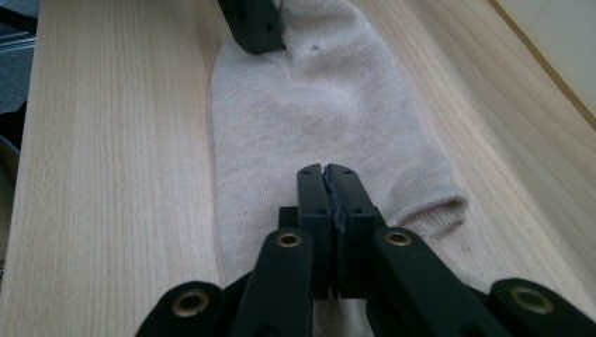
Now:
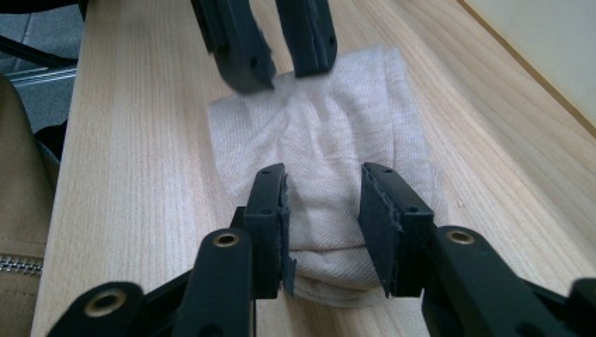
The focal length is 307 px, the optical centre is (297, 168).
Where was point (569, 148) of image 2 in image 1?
[592, 176]
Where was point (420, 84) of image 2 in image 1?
[426, 93]
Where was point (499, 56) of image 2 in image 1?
[518, 57]
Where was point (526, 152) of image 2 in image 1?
[542, 181]
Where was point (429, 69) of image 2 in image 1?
[437, 73]
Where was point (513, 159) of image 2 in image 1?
[527, 190]
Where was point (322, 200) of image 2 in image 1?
hidden
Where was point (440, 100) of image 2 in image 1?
[448, 114]
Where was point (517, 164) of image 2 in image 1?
[532, 197]
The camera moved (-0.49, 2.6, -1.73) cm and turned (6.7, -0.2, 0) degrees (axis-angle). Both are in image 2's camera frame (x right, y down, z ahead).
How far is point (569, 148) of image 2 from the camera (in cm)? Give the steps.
In image 1: (592, 176)
Lens distortion: small
Corrected for the turn = (592, 176) rotated by (-6.7, 0.2, 0) degrees = (597, 212)
Parallax in y = 212 - 148 = 64 px
Pixels from centre = 212 - 168 = 44 px
Depth = (focal length * move down - pixels from centre * move ahead) / parallax = (307 * 2.6 - 44 * (-1.73)) / 64 = (798.2 - (-76.12)) / 64 = 874.32 / 64 = 13.7 cm
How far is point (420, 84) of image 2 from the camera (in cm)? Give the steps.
In image 1: (426, 93)
Lens distortion: small
Corrected for the turn = (426, 93) rotated by (-6.7, 0.2, 0) degrees = (425, 130)
Parallax in y = 130 - 84 = 46 px
Pixels from centre = 130 - 168 = -38 px
Depth = (focal length * move down - pixels from centre * move ahead) / parallax = (307 * 2.6 - (-38) * (-1.73)) / 46 = (798.2 - 65.74) / 46 = 732.46 / 46 = 15.9 cm
